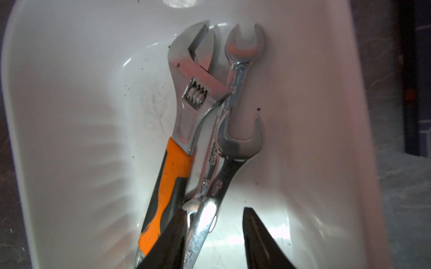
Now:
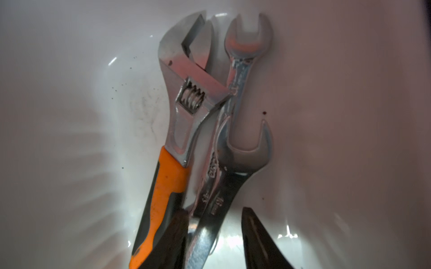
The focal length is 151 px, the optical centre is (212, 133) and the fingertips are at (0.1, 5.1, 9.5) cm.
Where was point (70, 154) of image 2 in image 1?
[89, 142]
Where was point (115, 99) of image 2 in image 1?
[128, 96]
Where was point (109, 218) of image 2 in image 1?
[120, 201]
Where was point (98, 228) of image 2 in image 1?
[110, 210]
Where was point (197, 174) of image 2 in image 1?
[199, 161]
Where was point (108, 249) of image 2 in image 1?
[120, 227]
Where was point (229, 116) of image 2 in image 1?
[227, 111]
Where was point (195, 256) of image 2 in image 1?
[197, 233]
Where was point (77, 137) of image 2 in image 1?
[94, 128]
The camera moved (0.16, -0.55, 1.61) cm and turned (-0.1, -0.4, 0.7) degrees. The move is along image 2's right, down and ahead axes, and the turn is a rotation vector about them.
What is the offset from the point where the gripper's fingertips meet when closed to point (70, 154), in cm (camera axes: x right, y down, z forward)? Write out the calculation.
In image 1: (89, 142)
Lens distortion: small
Without the rotation = (89, 142) rotated by (0.1, 0.4, -0.7) degrees = (91, 143)
Disparity in x = 91 - 70 = 21 px
Pixels from centre = 91 - 212 = -121 px
Depth = (focal length * move right - pixels from centre * move ahead) / disparity = (151 * 0.16 - (-121) * 1.61) / 21 = (24.16 - (-194.81)) / 21 = 218.97 / 21 = 10.4 cm
Right of the camera = (x - centre x) * depth / focal length = (70 - 212) * 10.4 / 151 = -9.8 cm
Down from the camera = (y - centre y) * depth / focal length = (154 - 133) * 10.4 / 151 = 1.4 cm
Offset = (right, down, depth) - fingertips = (-9.8, 1.4, 10.4) - (0.1, 5.1, 9.5) = (-9.9, -3.7, 0.9) cm
Would closing now pinch that exact spot? no
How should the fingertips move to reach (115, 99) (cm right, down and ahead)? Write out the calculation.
In image 1: (128, 96)
Lens distortion: small
Without the rotation = (128, 96) rotated by (0.1, 0.4, -0.7) degrees = (129, 97)
Disparity in x = 129 - 115 = 14 px
Pixels from centre = 129 - 212 = -83 px
Depth = (focal length * move right - pixels from centre * move ahead) / disparity = (151 * 0.16 - (-83) * 1.61) / 14 = (24.16 - (-133.63)) / 14 = 157.79 / 14 = 11.3 cm
Right of the camera: about -7.2 cm
Down from the camera: about -2.3 cm
Offset = (right, down, depth) - fingertips = (-7.2, -2.3, 11.3) - (0.1, 5.1, 9.5) = (-7.3, -7.4, 1.8) cm
Would closing now pinch that exact spot? no
